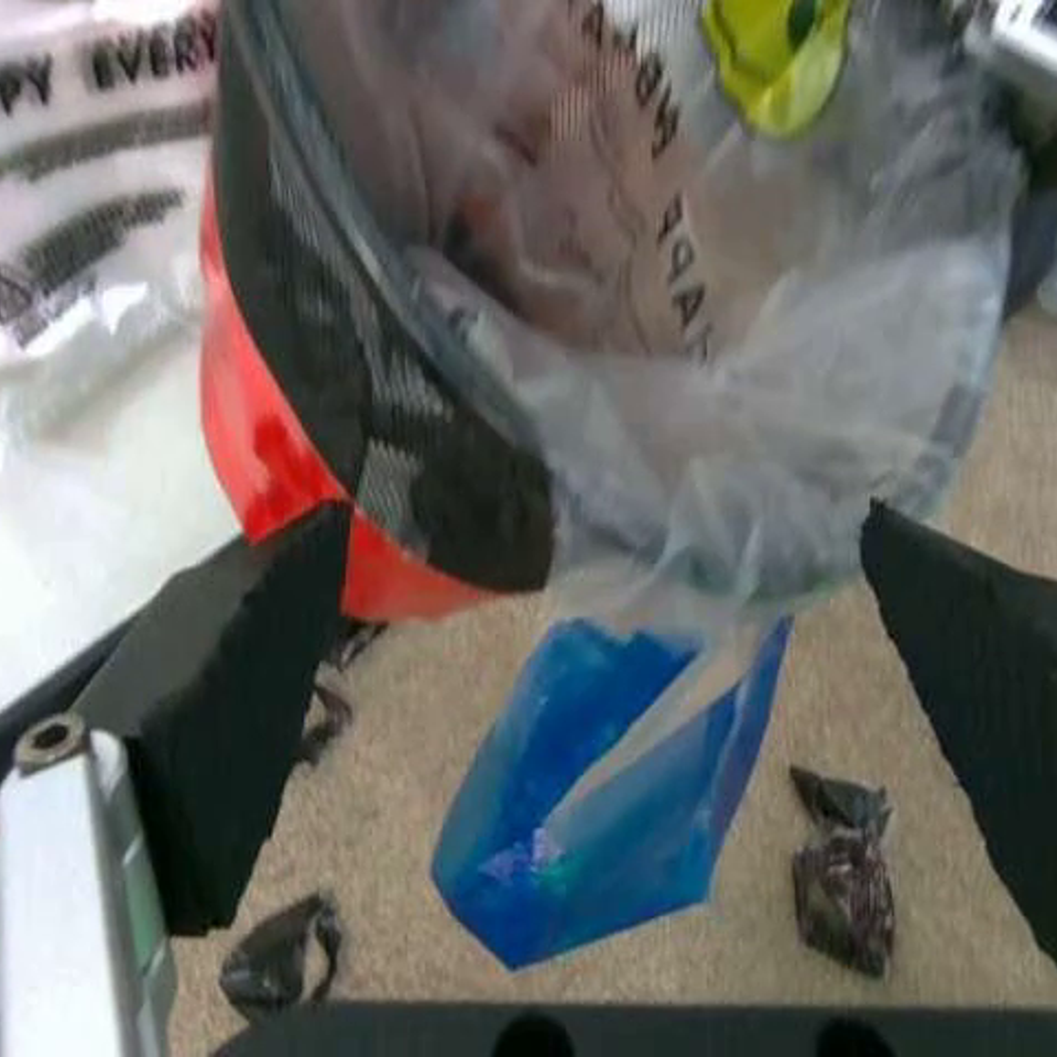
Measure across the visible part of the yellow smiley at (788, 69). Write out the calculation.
Actual span ≈ 4.1 cm
Edges: (718, 69), (840, 69)
Span in pixels = 840 - 718 = 122 px
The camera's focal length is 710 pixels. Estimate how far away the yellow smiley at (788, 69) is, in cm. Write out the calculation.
Distance = focal length × actual span / span in pixels = 710 × 4.1 / 122 = 23.9 cm
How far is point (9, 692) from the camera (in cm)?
45.5
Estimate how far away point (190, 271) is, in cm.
41.6
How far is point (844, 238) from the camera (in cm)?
24.2
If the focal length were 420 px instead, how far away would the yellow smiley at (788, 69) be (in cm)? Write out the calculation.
Distance = focal length × actual span / span in pixels = 420 × 4.1 / 122 = 14.1 cm
